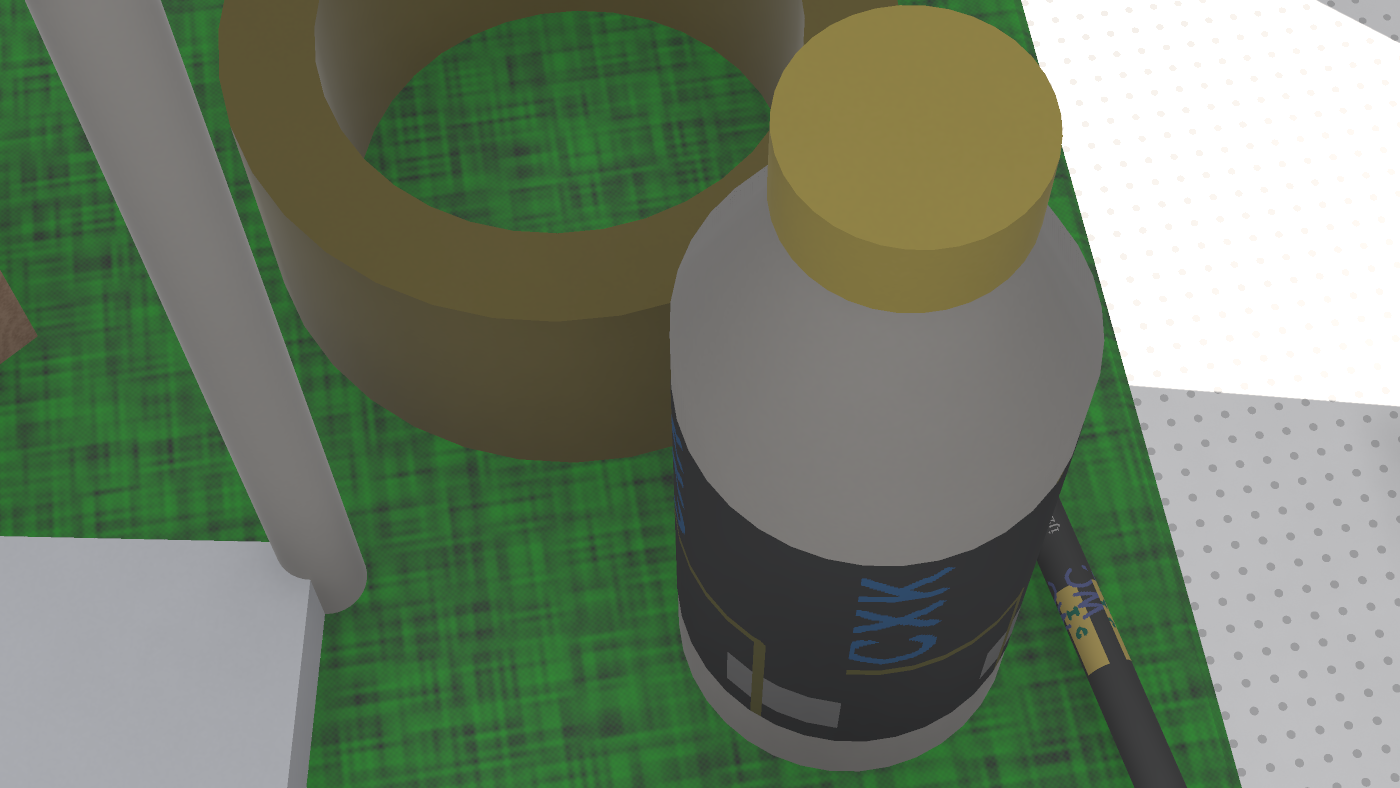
How far off is the bottle at pixel x=877, y=391 from whoever took this picture? About 241 millimetres.
which one closer to camera, the point at x=806, y=222 or the point at x=903, y=675? The point at x=806, y=222.
distance camera the point at x=893, y=179 About 223 millimetres.
Is the point at x=879, y=35 in front of the point at x=662, y=370, as seen from the camera? Return a boolean. True
